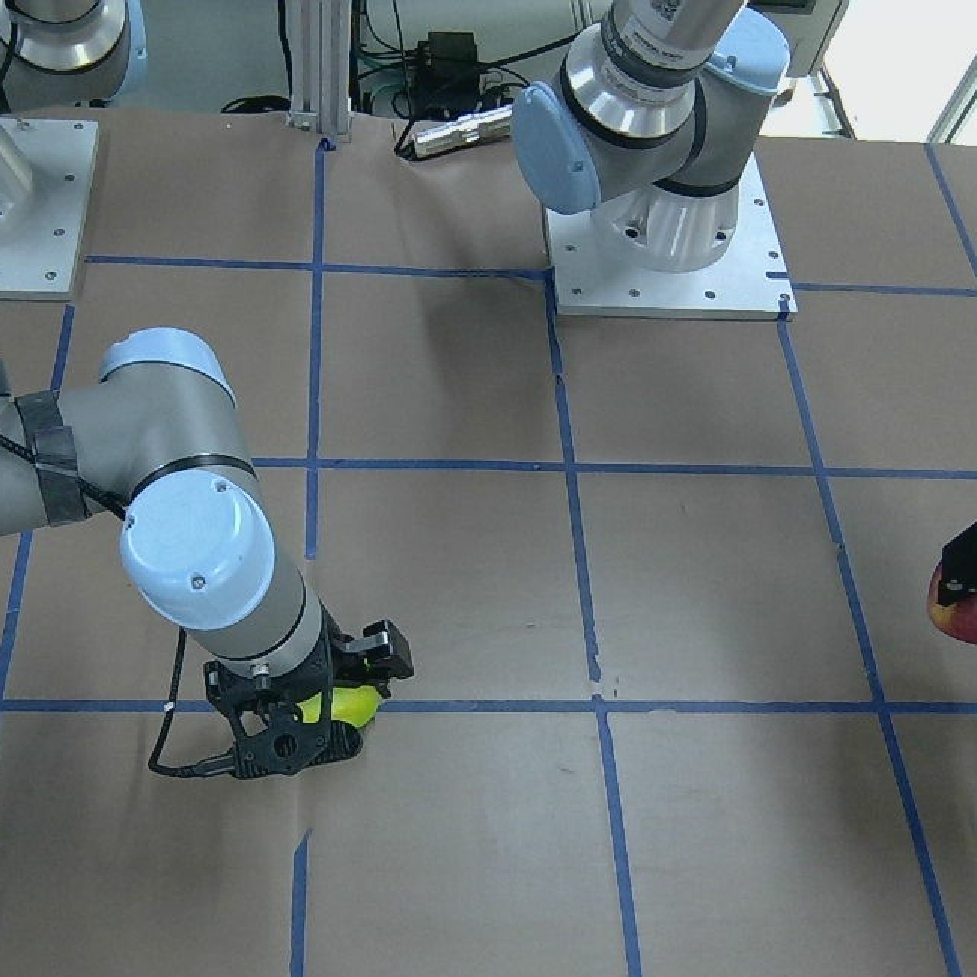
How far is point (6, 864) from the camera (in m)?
0.778
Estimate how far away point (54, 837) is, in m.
0.793
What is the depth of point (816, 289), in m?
1.104
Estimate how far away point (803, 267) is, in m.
1.127
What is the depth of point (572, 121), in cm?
87.2
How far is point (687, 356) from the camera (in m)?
1.052
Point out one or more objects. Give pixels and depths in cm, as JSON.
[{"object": "aluminium frame post", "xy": [318, 30], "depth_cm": 108.8}]
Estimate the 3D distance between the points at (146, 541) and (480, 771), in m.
0.388
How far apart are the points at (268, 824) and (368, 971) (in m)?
0.131
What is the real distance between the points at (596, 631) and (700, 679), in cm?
9.4
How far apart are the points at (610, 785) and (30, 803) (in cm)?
45.0
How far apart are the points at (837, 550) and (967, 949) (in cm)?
34.3
